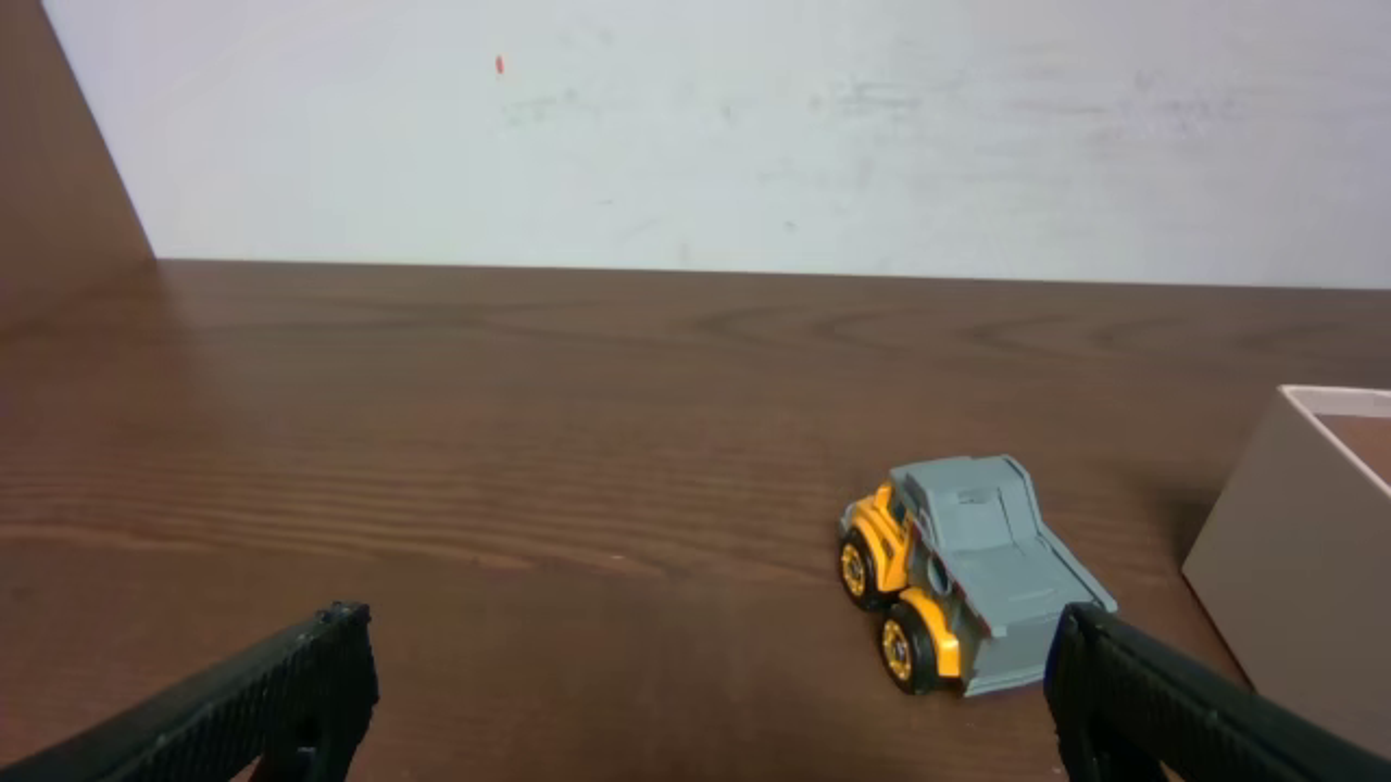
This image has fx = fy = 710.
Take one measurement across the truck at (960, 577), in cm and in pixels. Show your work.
True size ~ 7.7 cm
Edges: (879, 633), (1042, 522)
Apparent size = sqrt((1042 - 879)**2 + (633 - 522)**2) = 197 px
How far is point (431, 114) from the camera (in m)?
0.572
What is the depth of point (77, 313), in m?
0.566
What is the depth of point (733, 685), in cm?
27.8
